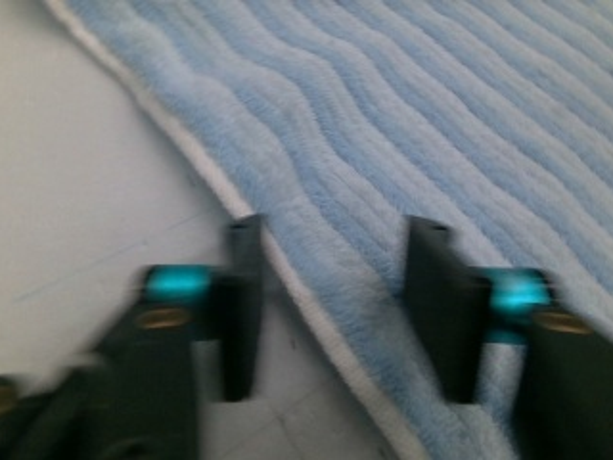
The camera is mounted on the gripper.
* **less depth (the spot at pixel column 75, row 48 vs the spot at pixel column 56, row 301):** spot at pixel column 56, row 301
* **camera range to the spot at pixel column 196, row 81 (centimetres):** 14.2
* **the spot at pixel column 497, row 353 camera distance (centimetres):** 9.4
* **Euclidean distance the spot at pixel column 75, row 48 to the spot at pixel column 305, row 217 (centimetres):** 11.2
